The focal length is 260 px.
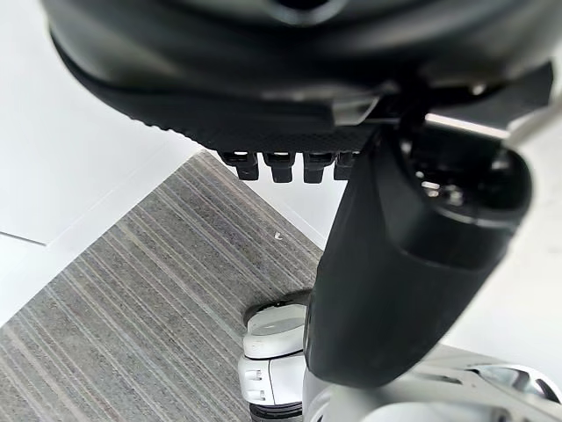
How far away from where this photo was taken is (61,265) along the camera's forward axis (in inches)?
22.73

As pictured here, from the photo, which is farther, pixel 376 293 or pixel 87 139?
pixel 87 139

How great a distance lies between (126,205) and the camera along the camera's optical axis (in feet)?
1.999

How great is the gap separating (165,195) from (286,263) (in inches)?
13.47

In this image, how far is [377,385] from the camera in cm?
7.6

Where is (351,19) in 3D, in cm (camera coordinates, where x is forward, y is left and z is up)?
(3.8, -0.9, 3.0)

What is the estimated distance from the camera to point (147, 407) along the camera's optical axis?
53.8cm

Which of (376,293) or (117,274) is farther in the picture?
(117,274)

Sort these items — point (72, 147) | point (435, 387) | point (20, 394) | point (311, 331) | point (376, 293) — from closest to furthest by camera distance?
point (376, 293), point (311, 331), point (435, 387), point (72, 147), point (20, 394)

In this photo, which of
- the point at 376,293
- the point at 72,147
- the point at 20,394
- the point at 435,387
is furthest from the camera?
the point at 20,394

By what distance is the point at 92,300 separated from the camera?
578 millimetres

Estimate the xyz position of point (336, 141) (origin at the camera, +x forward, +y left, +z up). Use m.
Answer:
(0.063, -0.011, 0.020)

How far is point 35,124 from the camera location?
13.13 inches

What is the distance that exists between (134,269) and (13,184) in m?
0.286

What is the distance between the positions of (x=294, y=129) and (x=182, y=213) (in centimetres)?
64.3

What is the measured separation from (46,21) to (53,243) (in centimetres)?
41.2

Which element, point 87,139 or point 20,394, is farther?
point 20,394

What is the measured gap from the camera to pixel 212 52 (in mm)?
42

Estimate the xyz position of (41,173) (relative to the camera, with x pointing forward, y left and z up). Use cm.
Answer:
(38.9, 37.6, 7.6)

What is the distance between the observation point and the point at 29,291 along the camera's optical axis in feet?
1.811

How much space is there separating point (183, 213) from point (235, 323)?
0.948ft

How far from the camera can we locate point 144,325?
574 millimetres

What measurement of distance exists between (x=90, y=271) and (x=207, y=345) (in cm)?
31.4
